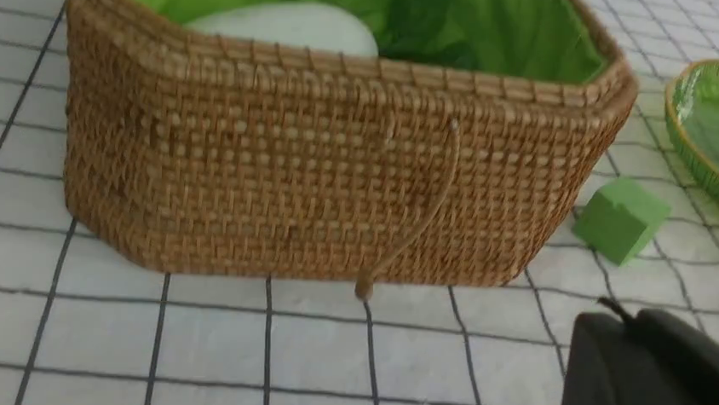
what depth is the point at <712, 153> at
Use inches. Just the number. -> 23.2
The point at <457, 141> from the point at <469, 2>, distance? Use inches. Just the number. -> 6.4
Find the depth of the point at <666, 184>. Use inches. Just the number. -> 21.1
Work out whether the point at <469, 2> or the point at <6, 177> is the more distant one. -> point at <469, 2>
